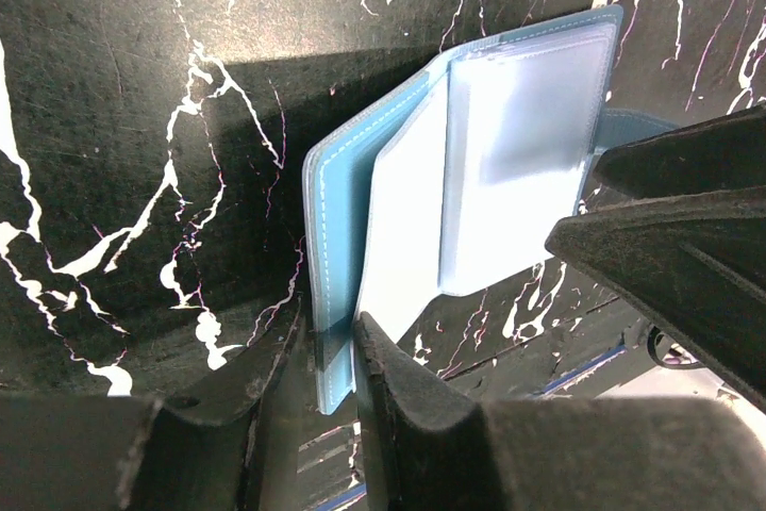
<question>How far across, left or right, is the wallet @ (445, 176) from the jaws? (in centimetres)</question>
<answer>right by 4.1 cm</answer>
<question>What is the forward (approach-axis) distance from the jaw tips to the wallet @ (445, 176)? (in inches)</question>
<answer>1.8 in</answer>
